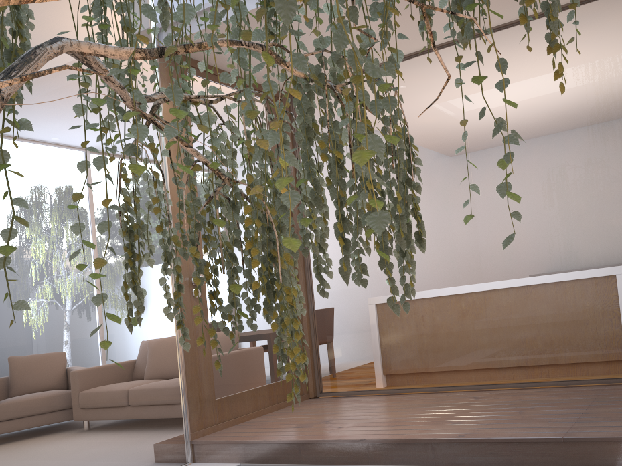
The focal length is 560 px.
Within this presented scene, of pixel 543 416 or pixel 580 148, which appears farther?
pixel 580 148

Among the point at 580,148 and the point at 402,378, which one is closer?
the point at 580,148

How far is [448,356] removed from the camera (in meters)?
3.85

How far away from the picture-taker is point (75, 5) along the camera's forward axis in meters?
3.66

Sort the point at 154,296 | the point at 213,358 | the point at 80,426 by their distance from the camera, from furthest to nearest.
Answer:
the point at 213,358 > the point at 154,296 > the point at 80,426

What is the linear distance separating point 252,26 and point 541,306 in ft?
8.33

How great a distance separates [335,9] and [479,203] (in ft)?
8.60

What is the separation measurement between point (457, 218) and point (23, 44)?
2.84 m

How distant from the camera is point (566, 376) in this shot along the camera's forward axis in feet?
10.8

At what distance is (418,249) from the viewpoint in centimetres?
405

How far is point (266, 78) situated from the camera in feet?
5.20

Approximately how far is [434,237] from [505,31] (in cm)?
148

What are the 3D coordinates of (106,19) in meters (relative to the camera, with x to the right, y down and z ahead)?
(-0.46, -0.50, 1.54)

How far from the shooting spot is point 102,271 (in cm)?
350

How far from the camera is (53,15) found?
3552 mm

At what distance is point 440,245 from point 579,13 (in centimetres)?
177

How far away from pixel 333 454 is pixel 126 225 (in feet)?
6.39

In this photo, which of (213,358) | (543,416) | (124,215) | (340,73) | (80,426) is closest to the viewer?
(340,73)

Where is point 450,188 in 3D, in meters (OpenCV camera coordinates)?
(0.95, -0.32, 3.90)

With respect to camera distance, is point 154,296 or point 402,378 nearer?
point 154,296

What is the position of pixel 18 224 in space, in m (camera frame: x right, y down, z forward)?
(-1.35, -0.03, 3.23)

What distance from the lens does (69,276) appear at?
3364 millimetres

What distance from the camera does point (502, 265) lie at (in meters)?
3.62
